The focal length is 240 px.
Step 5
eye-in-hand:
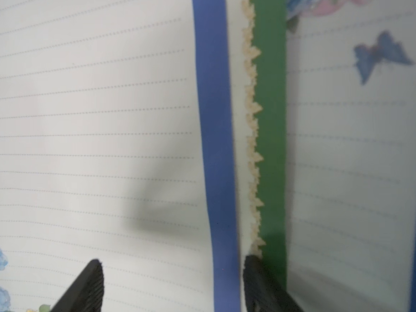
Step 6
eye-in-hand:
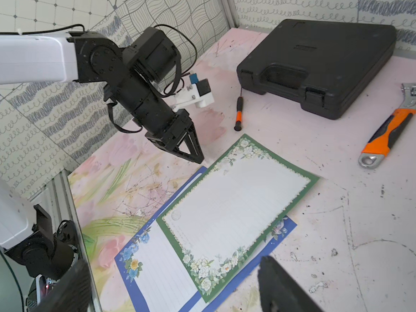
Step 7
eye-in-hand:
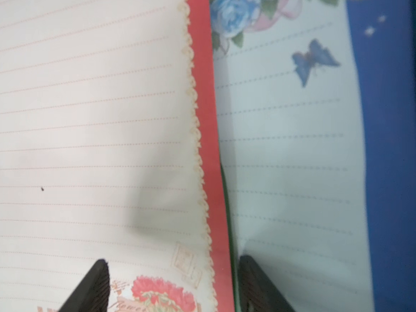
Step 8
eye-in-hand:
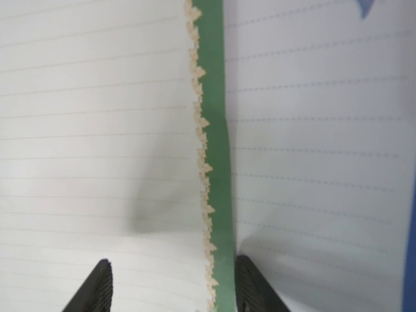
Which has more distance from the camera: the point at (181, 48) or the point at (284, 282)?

the point at (284, 282)

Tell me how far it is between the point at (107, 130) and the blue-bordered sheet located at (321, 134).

7.3 centimetres

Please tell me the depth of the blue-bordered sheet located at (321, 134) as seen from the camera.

7.9 centimetres

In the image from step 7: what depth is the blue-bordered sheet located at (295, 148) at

7.9 centimetres

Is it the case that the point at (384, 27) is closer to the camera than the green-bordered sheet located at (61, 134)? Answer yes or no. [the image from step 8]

yes

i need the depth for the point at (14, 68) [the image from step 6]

24.8 centimetres

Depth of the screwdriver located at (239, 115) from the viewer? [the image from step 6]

54.6 centimetres

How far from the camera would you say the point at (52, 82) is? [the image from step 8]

8.2 centimetres

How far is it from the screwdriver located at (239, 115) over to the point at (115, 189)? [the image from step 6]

33.5 centimetres

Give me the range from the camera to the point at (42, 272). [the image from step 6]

42.1 centimetres

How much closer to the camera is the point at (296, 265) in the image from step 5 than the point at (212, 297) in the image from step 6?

28.3 centimetres

